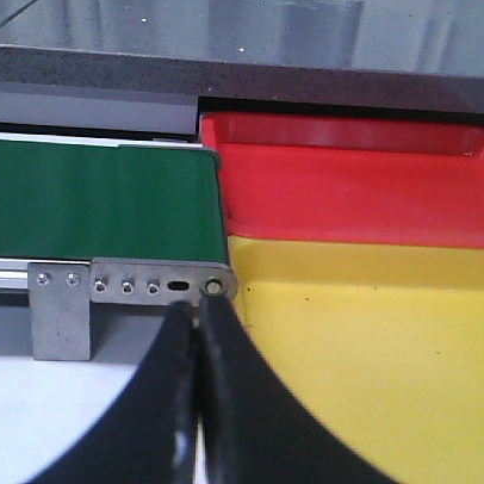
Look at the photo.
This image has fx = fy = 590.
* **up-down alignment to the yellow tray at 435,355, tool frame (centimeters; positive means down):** 15.7
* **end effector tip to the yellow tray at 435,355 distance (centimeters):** 29.8
